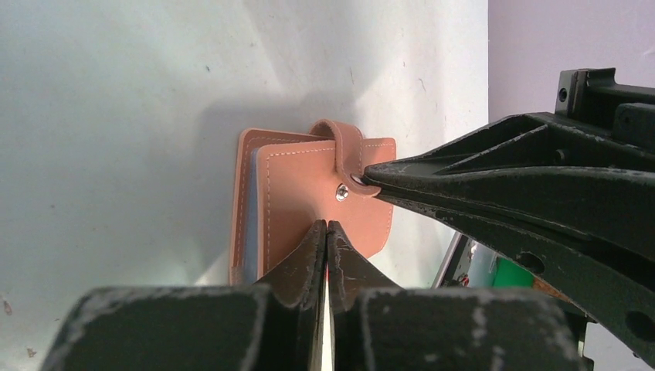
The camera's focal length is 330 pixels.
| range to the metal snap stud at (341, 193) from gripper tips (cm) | 1.9 |
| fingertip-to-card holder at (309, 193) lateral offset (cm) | 0.7 left |
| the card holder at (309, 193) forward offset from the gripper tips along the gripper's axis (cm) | 0.7 |
